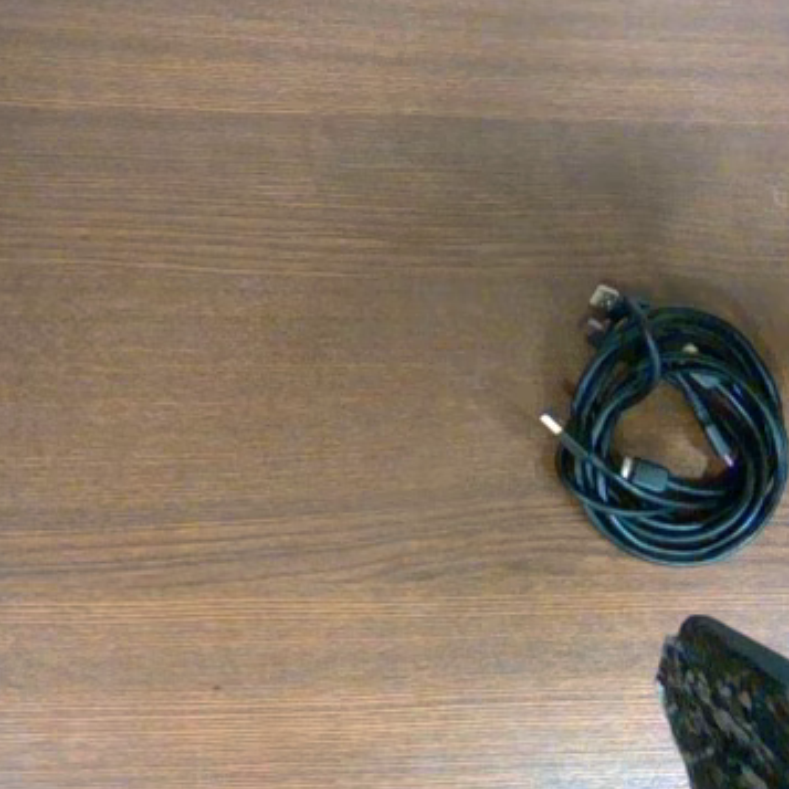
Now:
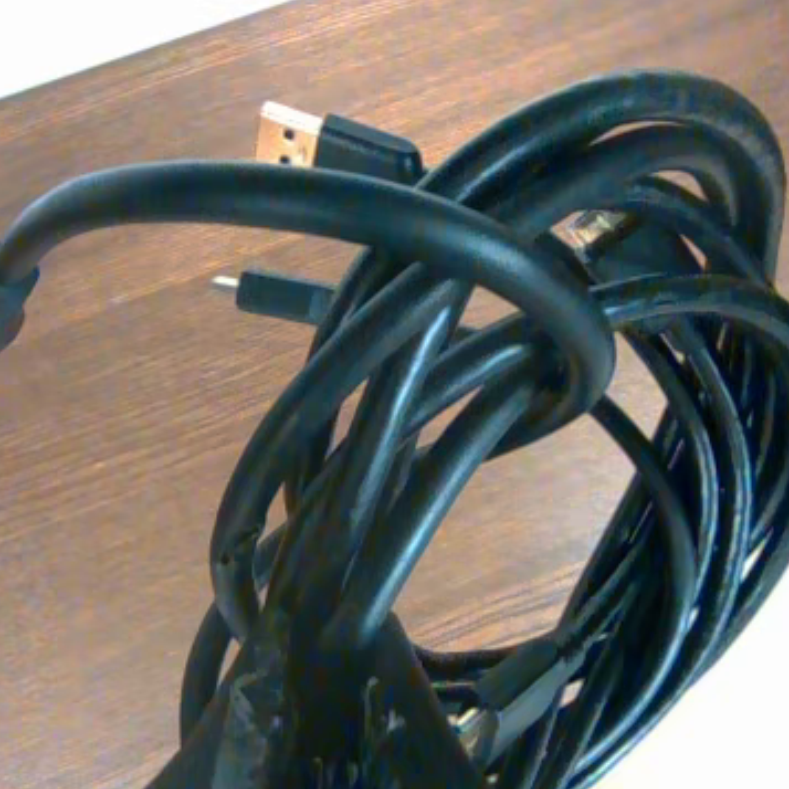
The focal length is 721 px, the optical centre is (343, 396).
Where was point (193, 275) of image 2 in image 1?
[481, 116]
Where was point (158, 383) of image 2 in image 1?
[420, 193]
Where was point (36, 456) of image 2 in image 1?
[289, 212]
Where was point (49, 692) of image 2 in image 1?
[227, 422]
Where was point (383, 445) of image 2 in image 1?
moved
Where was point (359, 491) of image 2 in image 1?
moved
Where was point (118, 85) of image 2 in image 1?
out of view
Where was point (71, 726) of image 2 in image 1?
[237, 460]
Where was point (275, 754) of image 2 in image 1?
on the gripper
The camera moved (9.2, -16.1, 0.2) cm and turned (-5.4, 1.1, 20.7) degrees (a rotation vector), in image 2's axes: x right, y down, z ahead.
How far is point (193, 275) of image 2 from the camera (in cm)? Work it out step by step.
Match in image 1: (481, 116)
Lens distortion: small
Corrected for the turn = (481, 116) rotated by (5.4, -1.1, -20.7) degrees = (348, 6)
Disparity in y = 6 − 275 = -269 px
Pixels from centre = 6 − 396 = -390 px
Depth = (focal length × move down − pixels from centre × move ahead) ÷ disparity = (721 × (-16.1) − (-390) × 0.2) ÷ (-269) = (-11608.1 − (-78)) ÷ (-269) = -11530.1 ÷ (-269) = 42.9 cm
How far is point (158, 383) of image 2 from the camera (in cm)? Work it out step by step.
Match in image 1: (420, 193)
Lens distortion: small
Corrected for the turn = (420, 193) rotated by (5.4, -1.1, -20.7) degrees = (317, 107)
Disparity in y = 107 − 383 = -276 px
Pixels from centre = 107 − 396 = -289 px
Depth = (focal length × move down − pixels from centre × move ahead) ÷ disparity = (721 × (-16.1) − (-289) × 0.2) ÷ (-276) = (-11608.1 − (-57.8)) ÷ (-276) = -11550.3 ÷ (-276) = 41.8 cm
